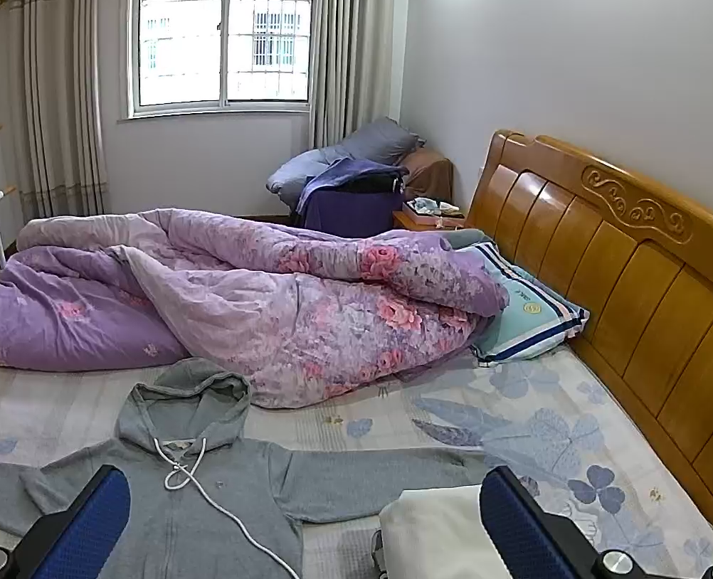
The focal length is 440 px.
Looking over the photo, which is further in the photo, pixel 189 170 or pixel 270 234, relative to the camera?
pixel 189 170

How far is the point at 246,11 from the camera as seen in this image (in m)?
2.899

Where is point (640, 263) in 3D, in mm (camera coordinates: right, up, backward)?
(827, 103, -1083)

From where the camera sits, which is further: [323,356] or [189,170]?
[189,170]

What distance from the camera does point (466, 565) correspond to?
52.8cm

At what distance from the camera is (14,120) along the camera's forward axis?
8.233 ft

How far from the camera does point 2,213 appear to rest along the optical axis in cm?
253.2

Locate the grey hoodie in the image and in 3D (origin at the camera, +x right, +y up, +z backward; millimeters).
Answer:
(196,540), at (-273, -433, -636)

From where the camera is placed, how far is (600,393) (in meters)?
1.122

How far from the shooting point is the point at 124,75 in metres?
2.738

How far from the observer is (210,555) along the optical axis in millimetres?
614

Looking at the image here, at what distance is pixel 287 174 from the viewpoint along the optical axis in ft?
9.076

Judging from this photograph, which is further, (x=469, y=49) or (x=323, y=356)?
(x=469, y=49)

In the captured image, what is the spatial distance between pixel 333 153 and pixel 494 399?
2.181 metres

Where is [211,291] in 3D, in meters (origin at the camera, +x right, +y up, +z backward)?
(-0.388, 0.000, -1.143)

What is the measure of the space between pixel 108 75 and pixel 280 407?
3.091 metres

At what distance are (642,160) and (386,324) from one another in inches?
39.51

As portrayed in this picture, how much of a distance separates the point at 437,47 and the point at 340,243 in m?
2.094
